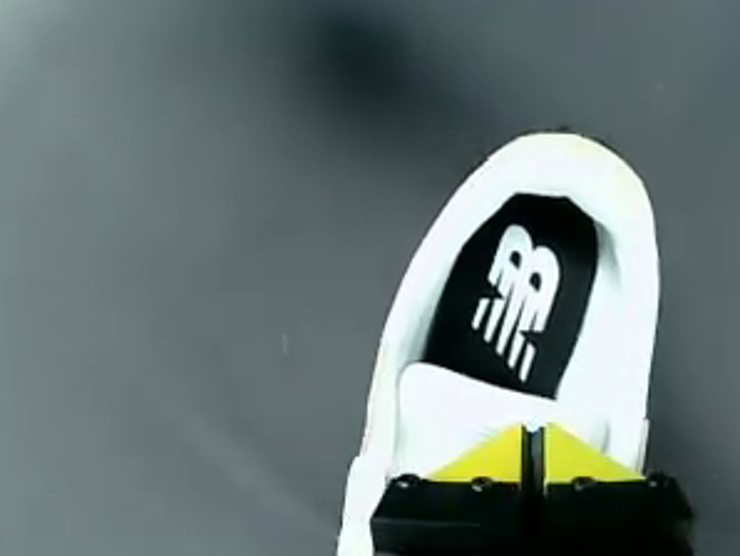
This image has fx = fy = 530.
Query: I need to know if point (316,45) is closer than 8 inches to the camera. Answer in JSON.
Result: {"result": false}
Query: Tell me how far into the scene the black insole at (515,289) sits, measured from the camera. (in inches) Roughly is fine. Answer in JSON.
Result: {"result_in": 8}
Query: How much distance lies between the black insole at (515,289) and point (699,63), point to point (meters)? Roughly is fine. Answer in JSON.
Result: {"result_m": 0.17}
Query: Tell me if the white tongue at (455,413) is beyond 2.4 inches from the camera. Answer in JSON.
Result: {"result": true}
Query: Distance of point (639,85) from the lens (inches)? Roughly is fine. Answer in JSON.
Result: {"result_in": 9}
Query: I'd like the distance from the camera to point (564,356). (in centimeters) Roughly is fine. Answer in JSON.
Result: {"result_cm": 20}
